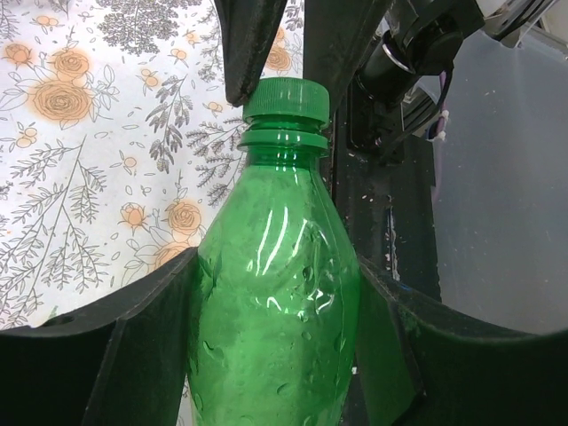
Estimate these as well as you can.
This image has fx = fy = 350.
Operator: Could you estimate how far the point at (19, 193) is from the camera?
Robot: 249 mm
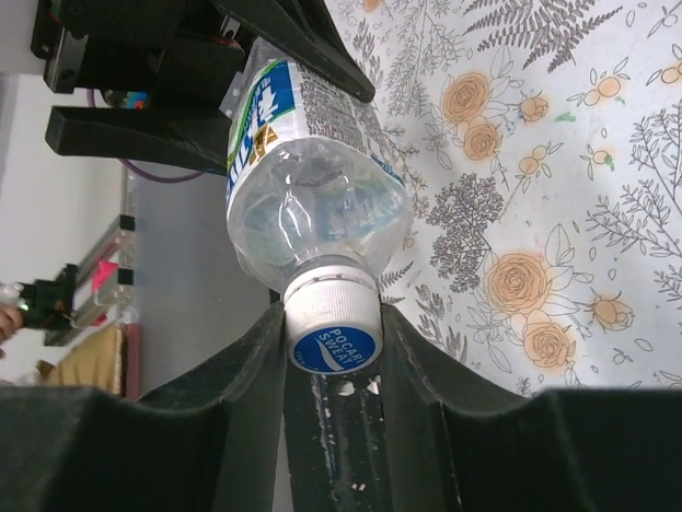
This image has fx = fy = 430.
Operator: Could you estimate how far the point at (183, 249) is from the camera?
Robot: 625 mm
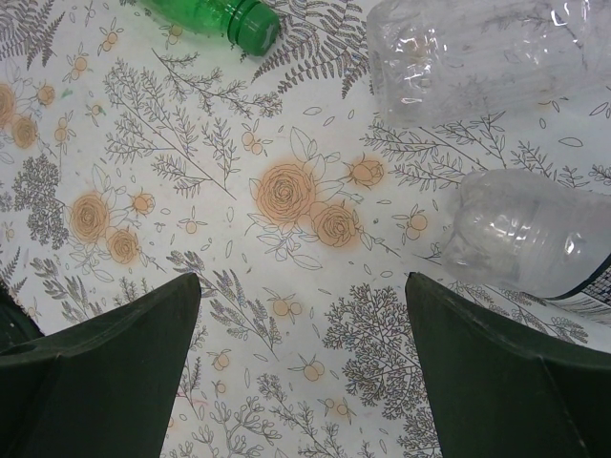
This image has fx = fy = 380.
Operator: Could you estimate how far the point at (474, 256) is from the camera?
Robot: 172 mm
